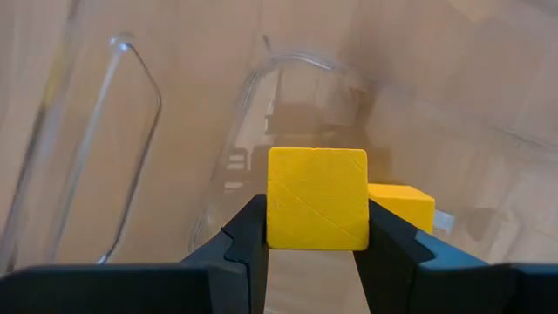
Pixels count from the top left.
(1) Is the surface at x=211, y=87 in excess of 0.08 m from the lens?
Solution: Yes
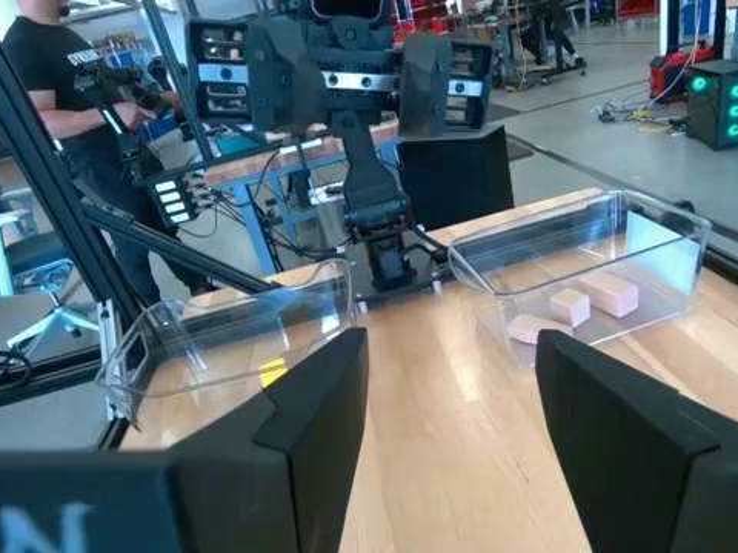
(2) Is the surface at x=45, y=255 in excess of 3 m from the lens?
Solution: No
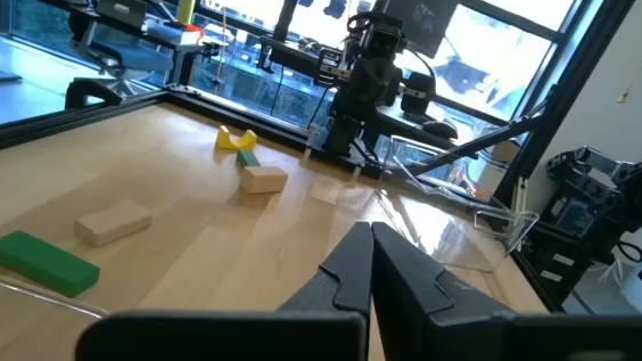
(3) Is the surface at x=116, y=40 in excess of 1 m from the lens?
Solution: Yes
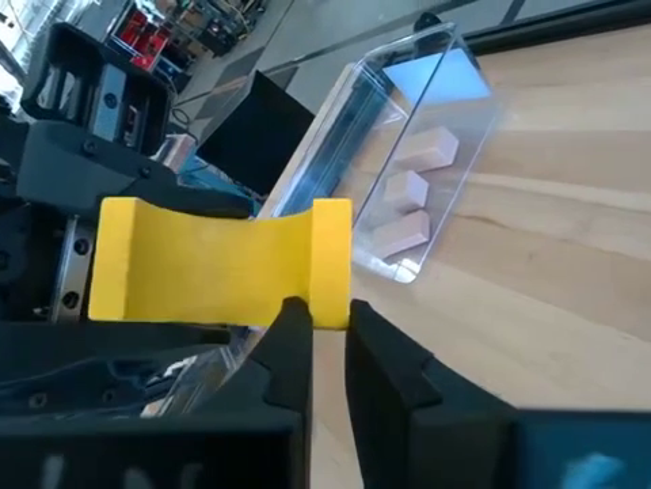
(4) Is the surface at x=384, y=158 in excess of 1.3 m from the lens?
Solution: No
